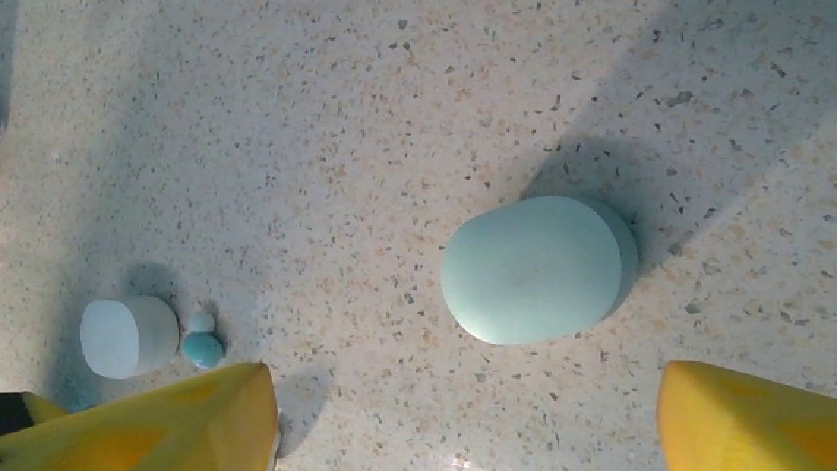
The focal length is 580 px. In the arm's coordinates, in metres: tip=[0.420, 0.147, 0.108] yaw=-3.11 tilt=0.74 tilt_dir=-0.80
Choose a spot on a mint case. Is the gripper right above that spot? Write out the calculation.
Mint case: at (540, 266)
Spot straight below the gripper: (606, 320)
Offset right in the image: about -0.017 m
Offset up in the image: about 0.014 m
Image right, in the arm's axes = (cos(yaw), sin(yaw)) = (cos(-3.11), sin(-3.11)) = (-1.000, -0.032)
Image up, in the arm's axes = (-sin(yaw), cos(yaw)) = (0.032, -1.000)
Move = offset right * image right + offset up * image up = -0.017 * (-1.000, -0.032) + 0.014 * (0.032, -1.000) = (0.017, -0.013) m
New position = tip + move = (0.420, 0.147) + (0.017, -0.013) = (0.437, 0.134) m
Distance to move = sqrt(0.017^2 + (-0.013)^2) = 0.021 m
Lined up (within 0.02 m)? 0.021 >= 0.02, so no
